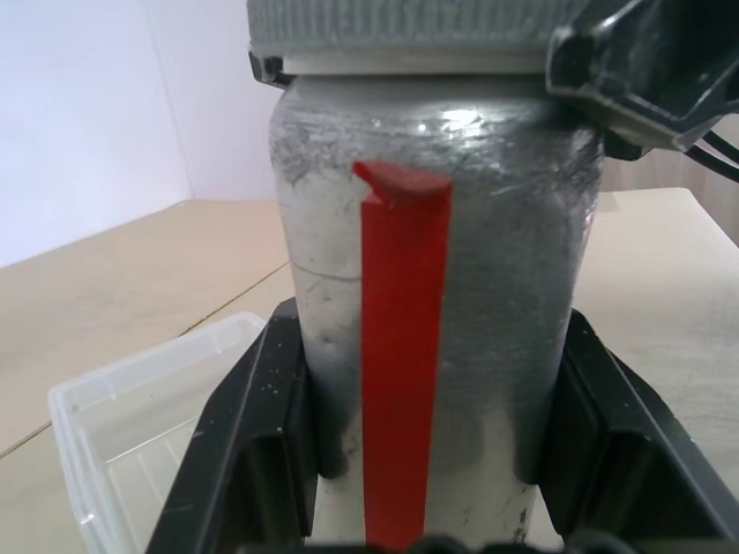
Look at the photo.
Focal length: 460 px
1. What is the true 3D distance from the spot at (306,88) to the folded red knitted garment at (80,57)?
I don't see the folded red knitted garment anywhere in the frame.
